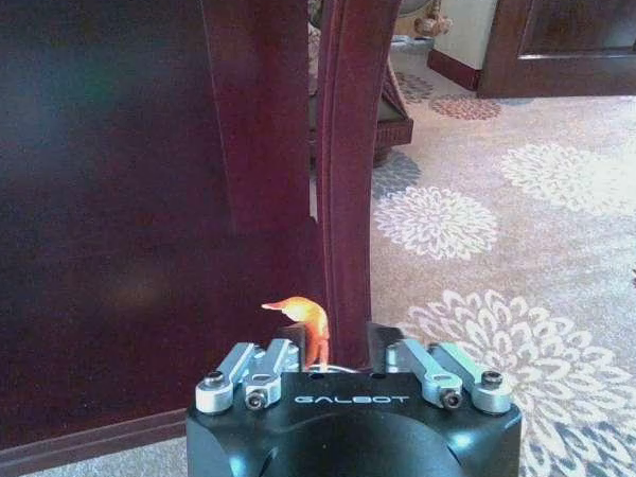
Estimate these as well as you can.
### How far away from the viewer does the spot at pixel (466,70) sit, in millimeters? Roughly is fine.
1931 mm

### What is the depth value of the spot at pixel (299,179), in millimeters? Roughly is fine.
923 mm

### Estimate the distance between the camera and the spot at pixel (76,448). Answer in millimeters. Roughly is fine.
643 mm

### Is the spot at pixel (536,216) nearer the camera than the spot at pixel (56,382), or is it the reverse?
the spot at pixel (56,382)

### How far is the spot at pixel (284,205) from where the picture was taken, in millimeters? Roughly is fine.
944 mm

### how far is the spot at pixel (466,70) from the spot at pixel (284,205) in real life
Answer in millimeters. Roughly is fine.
1440 mm

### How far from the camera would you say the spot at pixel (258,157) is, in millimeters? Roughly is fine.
861 mm

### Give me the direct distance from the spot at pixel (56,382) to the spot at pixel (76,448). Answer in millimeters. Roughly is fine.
114 mm

